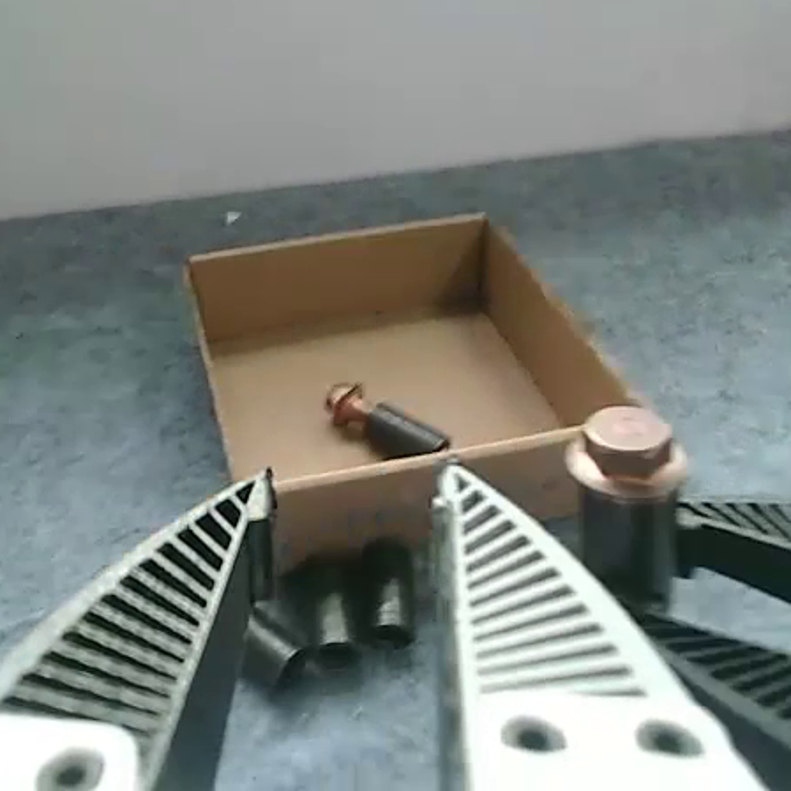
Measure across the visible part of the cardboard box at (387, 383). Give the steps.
Actual size ≈ 16.5 cm
Edges: (217, 416), (590, 345)
Size in the image = sqrt((590 - 217)^2 + (416 - 345)^2) = 380 px
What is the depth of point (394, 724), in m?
0.26
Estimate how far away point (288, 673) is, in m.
0.26
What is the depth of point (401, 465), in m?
0.27
